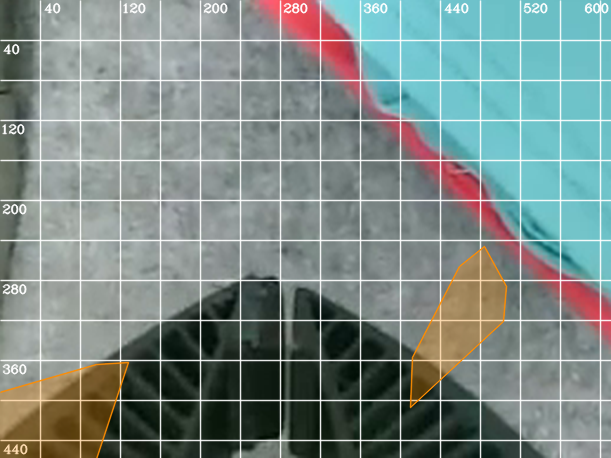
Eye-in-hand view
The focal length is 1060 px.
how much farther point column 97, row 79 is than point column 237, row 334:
13.7 centimetres
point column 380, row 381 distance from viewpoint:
11.8 centimetres
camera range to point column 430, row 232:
27.5 centimetres
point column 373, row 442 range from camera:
10.7 centimetres
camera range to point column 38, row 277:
27.3 centimetres
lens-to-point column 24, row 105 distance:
26.6 centimetres
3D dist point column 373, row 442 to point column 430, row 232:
17.2 centimetres
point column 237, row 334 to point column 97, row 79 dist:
15.2 centimetres
